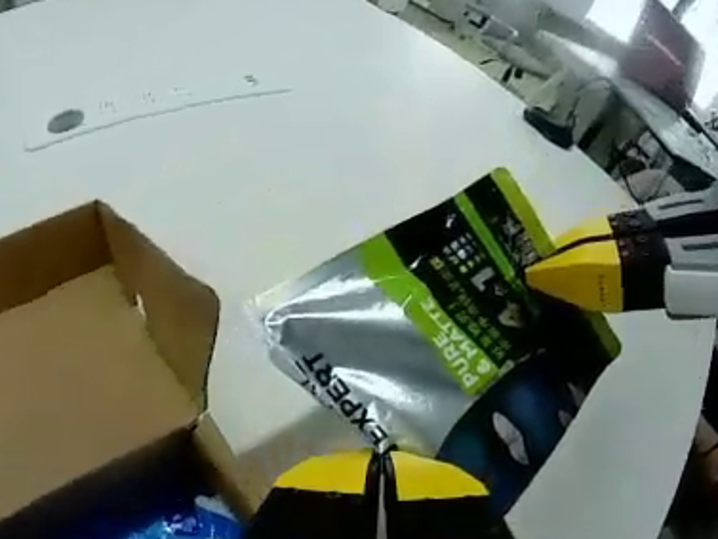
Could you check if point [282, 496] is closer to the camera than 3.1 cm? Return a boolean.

False

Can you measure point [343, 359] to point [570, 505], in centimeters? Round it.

About 21 cm

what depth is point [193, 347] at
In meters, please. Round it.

About 0.12 m

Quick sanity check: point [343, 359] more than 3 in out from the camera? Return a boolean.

True

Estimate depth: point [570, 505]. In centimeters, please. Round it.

About 21 cm

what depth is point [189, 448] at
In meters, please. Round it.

About 0.11 m

